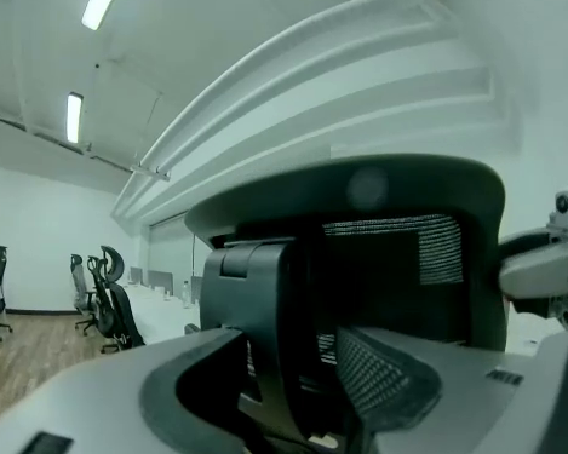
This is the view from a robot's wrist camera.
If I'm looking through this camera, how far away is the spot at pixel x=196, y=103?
88.8 centimeters
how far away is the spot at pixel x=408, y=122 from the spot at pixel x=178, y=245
262.0 centimeters
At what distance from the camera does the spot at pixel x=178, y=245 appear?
223.4 centimeters
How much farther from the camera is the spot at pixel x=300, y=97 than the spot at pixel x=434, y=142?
31.7 centimeters
